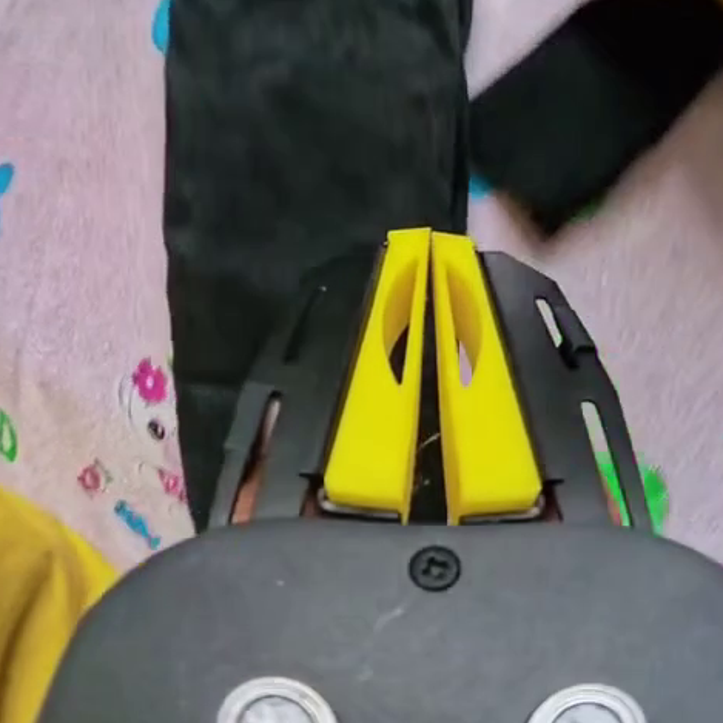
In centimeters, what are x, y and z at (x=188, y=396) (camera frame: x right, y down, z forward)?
(-12.2, 3.0, 30.0)

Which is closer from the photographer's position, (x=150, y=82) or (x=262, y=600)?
(x=262, y=600)

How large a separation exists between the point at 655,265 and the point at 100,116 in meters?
0.444

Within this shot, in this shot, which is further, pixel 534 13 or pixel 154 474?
pixel 154 474

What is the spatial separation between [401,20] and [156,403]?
1.051 ft

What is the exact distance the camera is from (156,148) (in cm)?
28.1

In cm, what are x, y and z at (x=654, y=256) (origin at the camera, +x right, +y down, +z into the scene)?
(18.5, -5.6, 22.4)

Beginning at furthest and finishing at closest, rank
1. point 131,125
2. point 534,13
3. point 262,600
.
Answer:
1. point 131,125
2. point 534,13
3. point 262,600

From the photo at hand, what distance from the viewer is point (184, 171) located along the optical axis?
0.270m

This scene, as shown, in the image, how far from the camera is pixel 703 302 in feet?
0.729

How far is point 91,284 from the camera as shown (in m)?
0.313

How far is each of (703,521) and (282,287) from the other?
338 millimetres

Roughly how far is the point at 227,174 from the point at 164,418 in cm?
18.3

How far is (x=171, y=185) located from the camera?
10.85 inches

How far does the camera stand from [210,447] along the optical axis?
29.9cm

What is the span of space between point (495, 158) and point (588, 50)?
0.327ft

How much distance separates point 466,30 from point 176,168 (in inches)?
8.93

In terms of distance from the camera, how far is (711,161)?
200 mm

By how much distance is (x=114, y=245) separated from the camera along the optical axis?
0.303m

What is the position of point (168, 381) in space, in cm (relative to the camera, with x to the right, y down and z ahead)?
(-14.1, 2.1, 30.8)

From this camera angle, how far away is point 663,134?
0.670 feet

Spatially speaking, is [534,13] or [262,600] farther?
[534,13]

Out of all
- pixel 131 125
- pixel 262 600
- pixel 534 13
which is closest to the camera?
pixel 262 600
